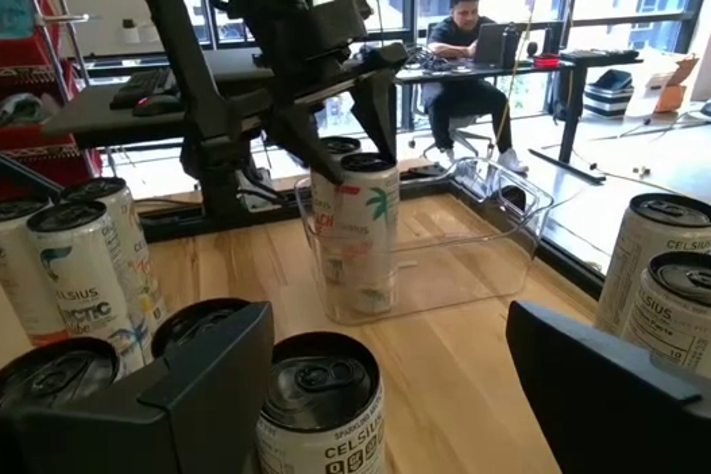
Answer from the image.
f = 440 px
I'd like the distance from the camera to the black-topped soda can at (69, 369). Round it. 0.19 m
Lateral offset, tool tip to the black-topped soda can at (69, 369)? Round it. left by 0.14 m
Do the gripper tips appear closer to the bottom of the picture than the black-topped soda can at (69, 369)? no
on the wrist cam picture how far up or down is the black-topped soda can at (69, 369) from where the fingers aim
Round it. down by 0.06 m
